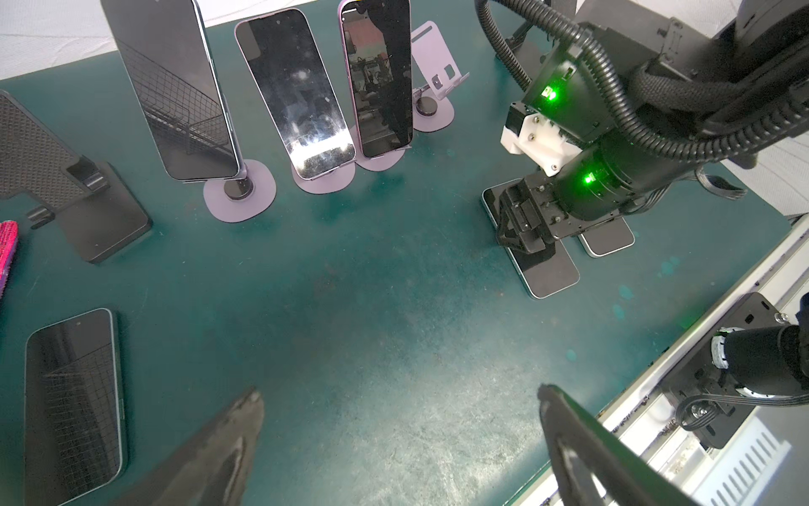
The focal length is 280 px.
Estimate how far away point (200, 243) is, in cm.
33.1
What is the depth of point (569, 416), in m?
0.080
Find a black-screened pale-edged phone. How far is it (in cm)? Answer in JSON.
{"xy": [375, 22], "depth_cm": 26.6}
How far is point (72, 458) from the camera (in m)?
0.244
